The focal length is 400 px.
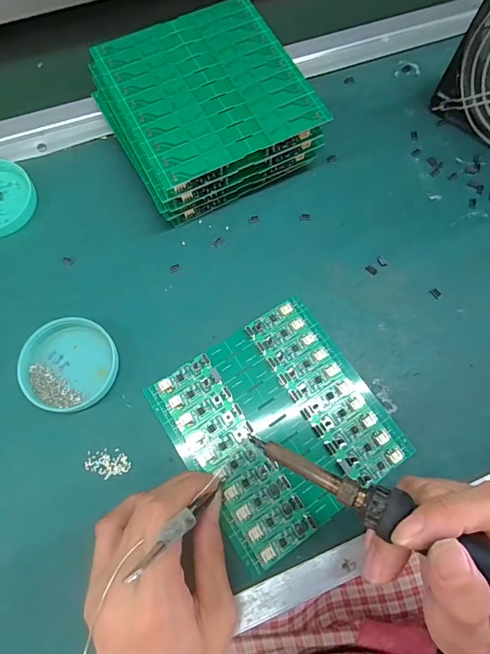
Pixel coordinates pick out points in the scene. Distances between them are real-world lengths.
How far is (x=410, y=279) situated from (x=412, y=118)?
16.5 cm

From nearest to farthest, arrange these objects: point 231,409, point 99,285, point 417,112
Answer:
point 231,409 < point 99,285 < point 417,112

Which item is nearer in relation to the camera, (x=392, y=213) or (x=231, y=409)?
(x=231, y=409)

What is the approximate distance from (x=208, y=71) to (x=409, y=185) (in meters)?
0.190

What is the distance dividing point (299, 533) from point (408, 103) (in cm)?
38.1

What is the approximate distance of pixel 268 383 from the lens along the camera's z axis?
28.8cm

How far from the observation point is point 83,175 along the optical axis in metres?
0.341

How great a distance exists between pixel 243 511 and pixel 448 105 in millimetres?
375

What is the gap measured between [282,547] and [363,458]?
7.9 cm

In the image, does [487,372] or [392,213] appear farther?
[392,213]

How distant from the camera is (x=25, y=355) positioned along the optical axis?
275 millimetres

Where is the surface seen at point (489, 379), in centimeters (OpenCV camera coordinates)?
(18.0, 3.9, 29.5)

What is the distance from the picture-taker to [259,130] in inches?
11.34

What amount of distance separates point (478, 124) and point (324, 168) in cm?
14.0

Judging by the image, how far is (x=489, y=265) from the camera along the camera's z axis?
1.061ft

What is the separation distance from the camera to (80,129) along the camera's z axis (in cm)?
35.2

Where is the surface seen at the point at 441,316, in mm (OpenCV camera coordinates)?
(152, -8, 308)

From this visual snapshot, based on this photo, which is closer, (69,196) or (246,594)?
(69,196)

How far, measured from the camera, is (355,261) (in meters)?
0.322

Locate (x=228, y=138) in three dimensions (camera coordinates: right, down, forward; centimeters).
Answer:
(-1.2, -13.6, 28.7)

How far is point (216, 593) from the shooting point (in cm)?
21.5

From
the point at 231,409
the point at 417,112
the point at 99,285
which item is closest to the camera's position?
the point at 231,409

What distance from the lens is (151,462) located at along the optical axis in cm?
27.1
